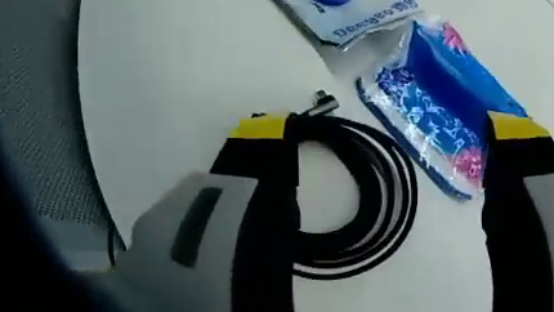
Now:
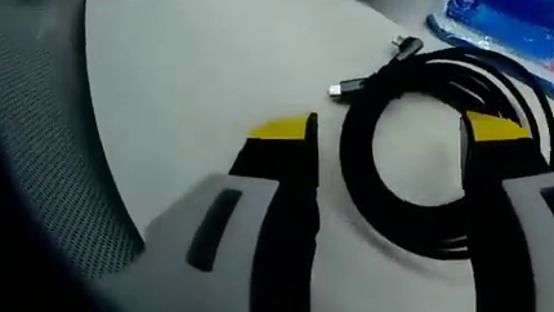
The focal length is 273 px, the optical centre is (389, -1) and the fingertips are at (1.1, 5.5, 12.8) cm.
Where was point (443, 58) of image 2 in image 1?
[348, 126]
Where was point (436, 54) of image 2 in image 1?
[343, 120]
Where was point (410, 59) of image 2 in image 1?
[319, 117]
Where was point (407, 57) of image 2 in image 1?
[318, 114]
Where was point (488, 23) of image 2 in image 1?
[411, 103]
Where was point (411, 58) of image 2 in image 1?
[320, 117]
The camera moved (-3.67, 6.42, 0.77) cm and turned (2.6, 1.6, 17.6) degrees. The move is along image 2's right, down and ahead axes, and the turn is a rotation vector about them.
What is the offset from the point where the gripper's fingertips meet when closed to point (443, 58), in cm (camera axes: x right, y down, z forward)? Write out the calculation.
Match in image 1: (348, 126)
Lens distortion: too large to triangulate
Depth ≈ 15.7 cm
Right of the camera = (x − centre x) × depth / focal length = (443 − 389) × 15.7 / 273 = 3.1 cm
Down from the camera = (y − centre y) × depth / focal length = (58 − (-1)) × 15.7 / 273 = 3.4 cm
Offset = (right, down, depth) − fingertips = (3.1, 3.4, 15.7) − (1.1, 5.5, 12.8) = (2.0, -2.1, 2.9) cm
Would closing now pinch that exact spot? no
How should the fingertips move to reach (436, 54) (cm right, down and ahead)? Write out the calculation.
Match in image 1: (343, 120)
Lens distortion: too large to triangulate
Depth ≈ 15.6 cm
Right of the camera ≈ 2.7 cm
Down from the camera ≈ 3.3 cm
Offset = (right, down, depth) − fingertips = (2.7, 3.3, 15.6) − (1.1, 5.5, 12.8) = (1.6, -2.2, 2.8) cm
Would closing now pinch that exact spot? no
